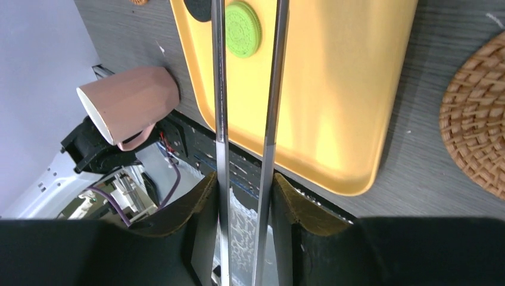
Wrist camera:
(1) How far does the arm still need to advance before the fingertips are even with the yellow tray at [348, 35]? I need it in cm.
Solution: 7.2
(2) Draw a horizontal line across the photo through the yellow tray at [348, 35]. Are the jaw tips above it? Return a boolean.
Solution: False
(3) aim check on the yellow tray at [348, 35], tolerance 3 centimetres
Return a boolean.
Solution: False
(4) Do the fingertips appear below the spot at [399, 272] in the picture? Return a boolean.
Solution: False
